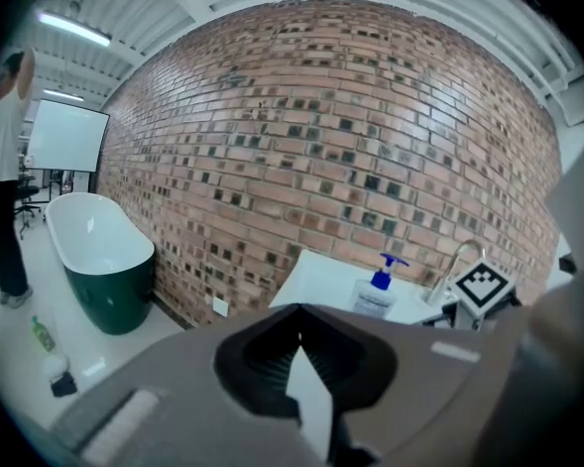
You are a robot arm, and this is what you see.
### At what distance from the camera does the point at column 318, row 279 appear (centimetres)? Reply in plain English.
Depth: 45.5 cm.

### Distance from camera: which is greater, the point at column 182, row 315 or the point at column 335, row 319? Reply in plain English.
It would be the point at column 182, row 315.

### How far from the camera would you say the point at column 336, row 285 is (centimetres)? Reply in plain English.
The depth is 44.9 cm.

